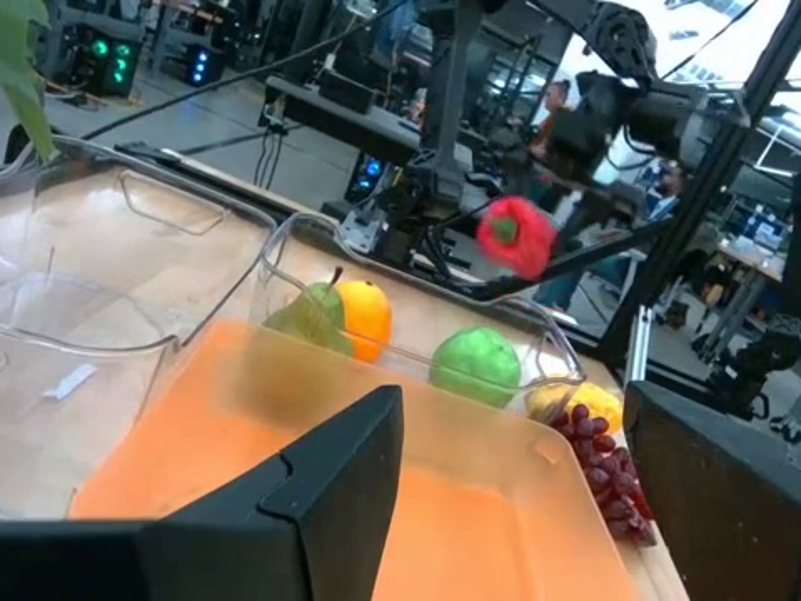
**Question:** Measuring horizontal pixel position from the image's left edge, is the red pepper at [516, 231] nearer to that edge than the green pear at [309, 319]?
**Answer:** no

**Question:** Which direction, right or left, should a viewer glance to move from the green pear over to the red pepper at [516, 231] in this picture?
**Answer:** right

